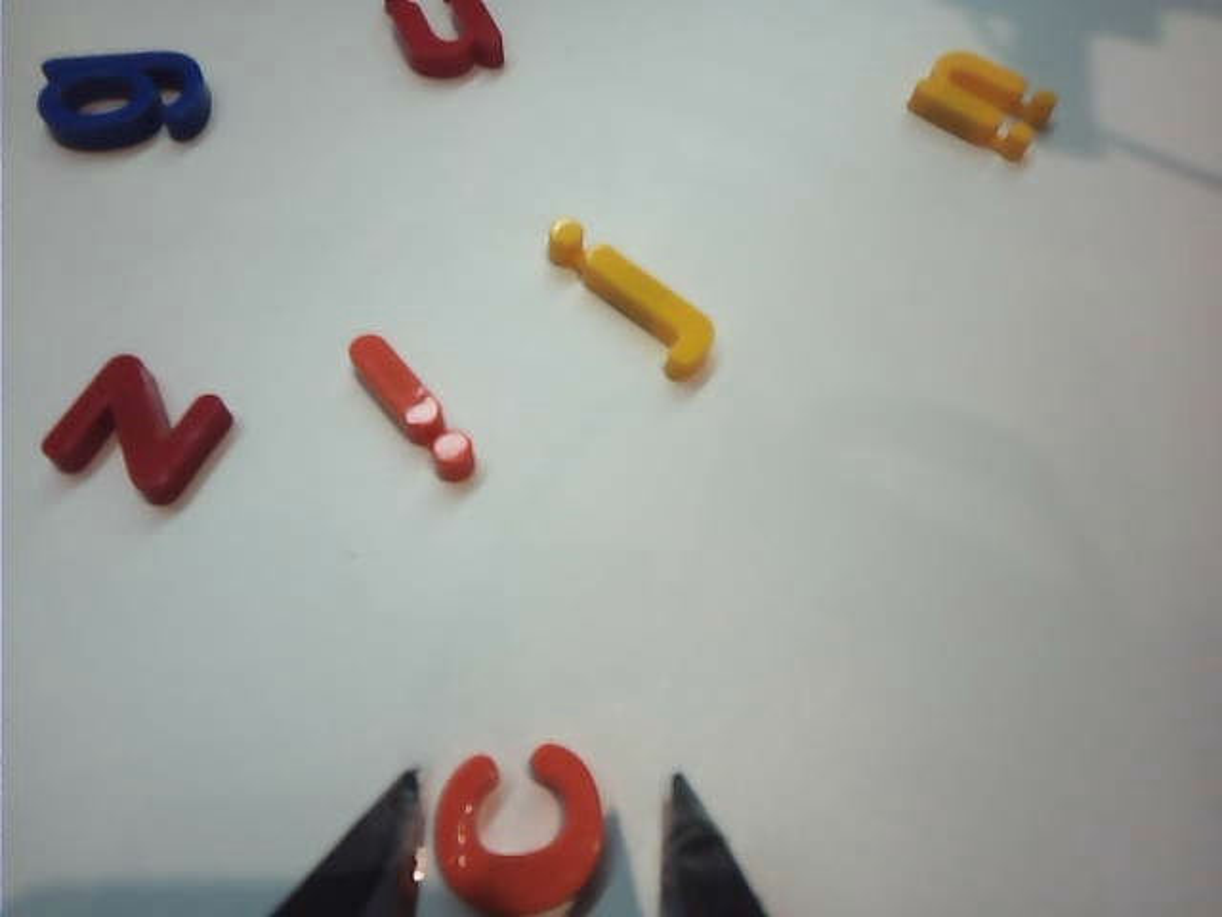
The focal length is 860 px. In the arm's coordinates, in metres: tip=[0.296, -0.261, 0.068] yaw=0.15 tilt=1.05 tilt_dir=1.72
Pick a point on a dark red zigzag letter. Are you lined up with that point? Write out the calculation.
Dark red zigzag letter: pixel (163, 453)
Going straight down, the gripper lands at: (557, 847)
Offset right in the picture: about -0.067 m
Offset up in the picture: about 0.056 m
Picture right, in the arm's axes = (cos(yaw), sin(yaw)) = (cos(0.15), sin(0.15)) = (0.989, 0.149)
Picture up, in the arm's axes = (-sin(yaw), cos(yaw)) = (-0.149, 0.989)
Move = offset right * picture right + offset up * picture up = -0.067 * (0.989, 0.149) + 0.056 * (-0.149, 0.989) = (-0.075, 0.045) m
New position = tip + move = (0.296, -0.261) + (-0.075, 0.045) = (0.221, -0.216) m
Length of the move = sqrt((-0.075)^2 + 0.045^2) = 0.087 m
Lined up (within 0.02 m)? 0.087 >= 0.02, so no
